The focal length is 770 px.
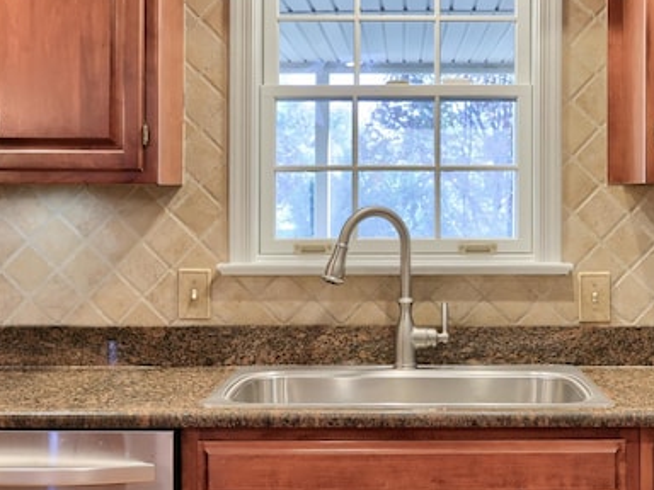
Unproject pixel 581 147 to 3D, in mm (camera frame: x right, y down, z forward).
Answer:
(694, -268, 2040)

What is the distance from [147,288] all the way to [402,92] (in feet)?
2.91

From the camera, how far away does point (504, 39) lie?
2156 mm

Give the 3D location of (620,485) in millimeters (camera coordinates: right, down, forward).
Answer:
(585, 481, 1473)

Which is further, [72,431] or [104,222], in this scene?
[104,222]

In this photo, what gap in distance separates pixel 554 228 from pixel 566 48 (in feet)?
1.62

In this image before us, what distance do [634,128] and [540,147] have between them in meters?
0.28

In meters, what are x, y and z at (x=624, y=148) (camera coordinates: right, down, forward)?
(0.78, -0.25, 1.95)

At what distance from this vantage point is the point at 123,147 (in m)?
1.85

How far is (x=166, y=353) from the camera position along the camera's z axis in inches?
83.3

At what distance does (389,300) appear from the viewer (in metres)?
2.09

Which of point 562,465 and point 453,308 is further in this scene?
point 453,308

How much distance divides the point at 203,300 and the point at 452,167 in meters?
0.78

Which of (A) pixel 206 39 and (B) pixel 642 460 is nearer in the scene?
(B) pixel 642 460

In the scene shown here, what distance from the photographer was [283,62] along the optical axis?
222 centimetres

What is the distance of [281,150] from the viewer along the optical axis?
220 centimetres

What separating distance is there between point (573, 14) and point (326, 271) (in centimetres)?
97

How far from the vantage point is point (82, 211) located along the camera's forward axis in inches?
85.1

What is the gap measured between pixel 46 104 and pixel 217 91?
0.45m

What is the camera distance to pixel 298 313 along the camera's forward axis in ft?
6.90

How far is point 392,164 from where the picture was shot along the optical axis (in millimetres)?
2174
